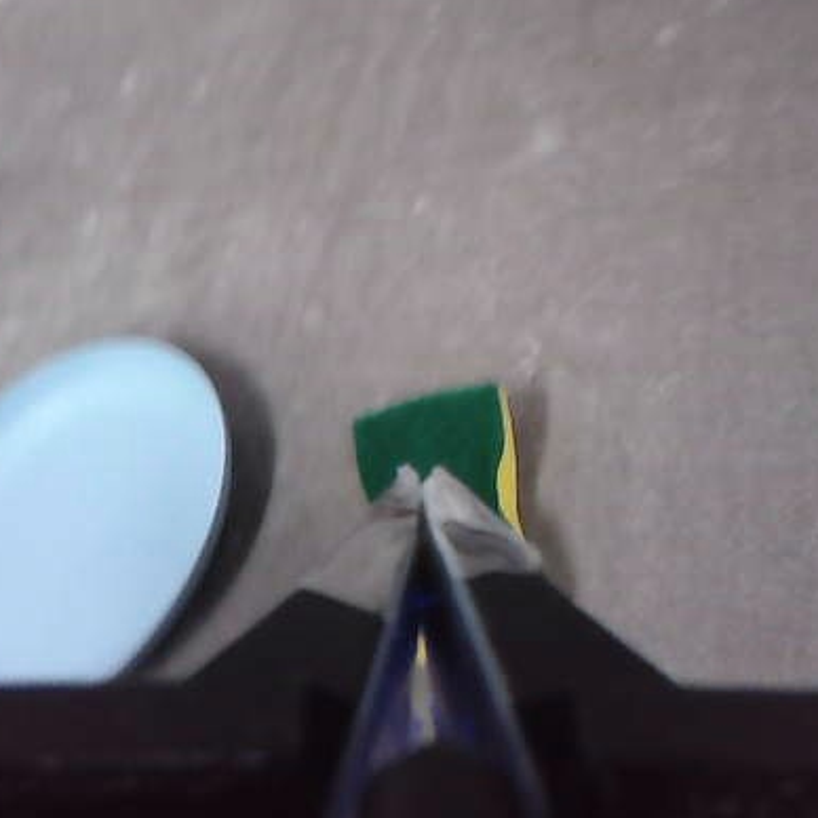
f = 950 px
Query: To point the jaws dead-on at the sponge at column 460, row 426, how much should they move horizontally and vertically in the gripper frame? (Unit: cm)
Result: 1.6 cm right; 10.9 cm down
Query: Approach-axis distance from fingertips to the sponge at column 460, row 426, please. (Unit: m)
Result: about 0.230 m
